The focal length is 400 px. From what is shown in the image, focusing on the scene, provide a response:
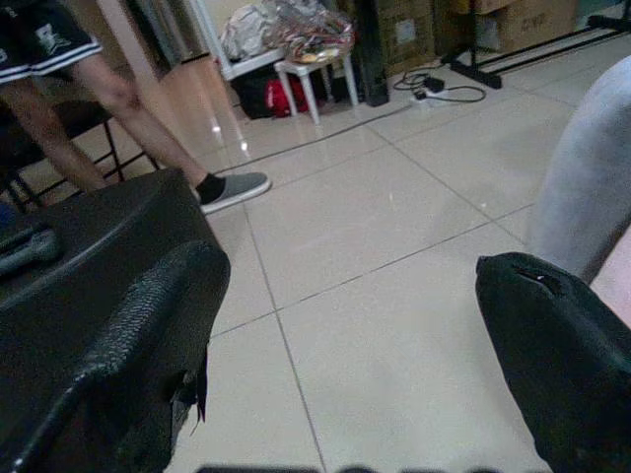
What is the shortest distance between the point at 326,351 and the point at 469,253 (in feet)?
1.275

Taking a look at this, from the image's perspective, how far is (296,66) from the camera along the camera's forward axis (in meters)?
1.562

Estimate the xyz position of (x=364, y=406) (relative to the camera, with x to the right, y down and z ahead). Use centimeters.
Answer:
(7.7, 29.8, 70.3)

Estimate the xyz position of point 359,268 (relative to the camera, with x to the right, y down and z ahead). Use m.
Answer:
(0.093, 0.078, 0.960)

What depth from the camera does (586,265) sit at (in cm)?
65.0

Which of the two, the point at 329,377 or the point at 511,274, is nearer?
the point at 511,274

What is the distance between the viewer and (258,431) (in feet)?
2.356

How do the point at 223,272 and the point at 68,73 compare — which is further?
the point at 68,73

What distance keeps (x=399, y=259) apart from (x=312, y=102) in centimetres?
93.3

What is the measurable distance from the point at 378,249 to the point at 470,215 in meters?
0.247

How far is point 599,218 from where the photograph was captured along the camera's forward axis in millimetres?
608

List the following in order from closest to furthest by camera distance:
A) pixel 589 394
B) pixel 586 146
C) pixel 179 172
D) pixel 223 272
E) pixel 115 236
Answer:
pixel 589 394 < pixel 223 272 < pixel 586 146 < pixel 115 236 < pixel 179 172

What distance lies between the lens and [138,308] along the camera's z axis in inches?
2.61

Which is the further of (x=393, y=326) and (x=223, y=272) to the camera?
(x=393, y=326)

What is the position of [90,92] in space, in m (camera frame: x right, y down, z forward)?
(-0.632, -0.395, 1.102)

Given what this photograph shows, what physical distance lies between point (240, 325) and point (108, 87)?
75.5cm

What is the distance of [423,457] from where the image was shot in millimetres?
613

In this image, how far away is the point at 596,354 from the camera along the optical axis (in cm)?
6.3

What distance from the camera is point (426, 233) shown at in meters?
0.994

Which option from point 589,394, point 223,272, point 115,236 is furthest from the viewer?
point 115,236

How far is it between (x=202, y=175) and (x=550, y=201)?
0.995 metres

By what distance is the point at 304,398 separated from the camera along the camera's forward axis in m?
0.744

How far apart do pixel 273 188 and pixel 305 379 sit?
0.738 meters
